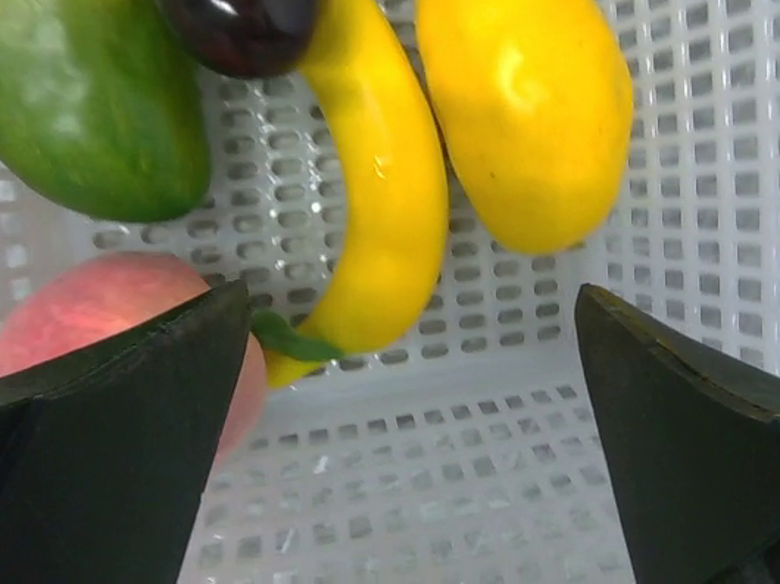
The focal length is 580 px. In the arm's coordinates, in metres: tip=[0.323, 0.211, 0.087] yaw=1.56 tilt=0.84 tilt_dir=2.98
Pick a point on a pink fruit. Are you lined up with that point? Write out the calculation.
Pink fruit: pixel (81, 312)
Where the gripper would land, going straight down: (397, 280)
Error right in the picture ≈ -0.082 m
Error up in the picture ≈ -0.002 m
Picture right, in the arm's axes = (cos(yaw), sin(yaw)) = (cos(1.56), sin(1.56)) = (0.011, 1.000)
Picture up, in the arm's axes = (-sin(yaw), cos(yaw)) = (-1.000, 0.011)
Move = error right × picture right + error up × picture up = -0.082 × (0.011, 1.000) + (-0.002) × (-1.000, 0.011) = (0.001, -0.082) m
New position = tip + move = (0.323, 0.211) + (0.001, -0.082) = (0.324, 0.129) m
Length of the move = √(0.001² + (-0.082)²) = 0.082 m
Lined up (within 0.02 m)? 0.082 ≥ 0.02, so no
